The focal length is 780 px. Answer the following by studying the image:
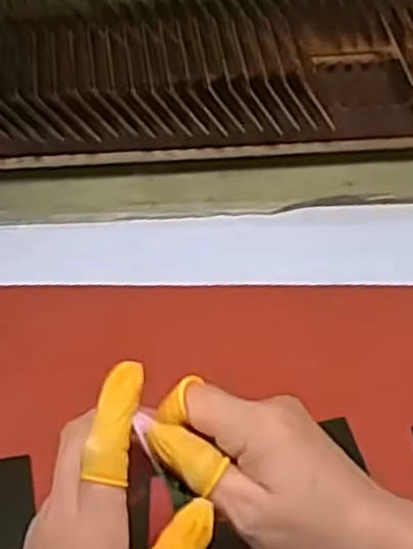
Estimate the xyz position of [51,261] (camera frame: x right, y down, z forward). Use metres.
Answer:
(-0.119, -0.010, 0.595)

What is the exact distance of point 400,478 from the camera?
48.2 cm

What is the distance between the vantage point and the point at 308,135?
0.626 meters

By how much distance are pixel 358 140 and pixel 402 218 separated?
0.244 ft

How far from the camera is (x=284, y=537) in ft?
0.990

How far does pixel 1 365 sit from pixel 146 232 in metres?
0.160

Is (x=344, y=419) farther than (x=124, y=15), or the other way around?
(x=124, y=15)

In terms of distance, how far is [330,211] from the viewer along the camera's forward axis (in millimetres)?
639

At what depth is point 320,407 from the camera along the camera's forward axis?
51.1 cm

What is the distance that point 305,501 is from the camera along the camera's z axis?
296 millimetres

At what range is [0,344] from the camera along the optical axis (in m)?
0.541

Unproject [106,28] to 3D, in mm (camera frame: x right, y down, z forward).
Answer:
(-79, -193, 634)

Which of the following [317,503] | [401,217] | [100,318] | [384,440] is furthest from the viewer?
[401,217]

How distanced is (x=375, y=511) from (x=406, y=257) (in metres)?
0.337

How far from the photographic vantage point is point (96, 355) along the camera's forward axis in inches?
21.42

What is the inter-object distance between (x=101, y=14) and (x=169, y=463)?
445 millimetres

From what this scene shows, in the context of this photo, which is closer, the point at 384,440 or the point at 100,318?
the point at 384,440

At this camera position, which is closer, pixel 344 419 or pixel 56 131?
pixel 344 419

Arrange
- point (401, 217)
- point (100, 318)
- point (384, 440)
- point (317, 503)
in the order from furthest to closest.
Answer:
point (401, 217)
point (100, 318)
point (384, 440)
point (317, 503)

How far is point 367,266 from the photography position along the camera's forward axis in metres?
0.607

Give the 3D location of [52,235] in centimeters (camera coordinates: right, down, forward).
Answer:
(-12.2, -3.0, 61.6)

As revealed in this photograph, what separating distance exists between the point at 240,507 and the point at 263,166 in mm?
416

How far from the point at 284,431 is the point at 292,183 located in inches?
15.16
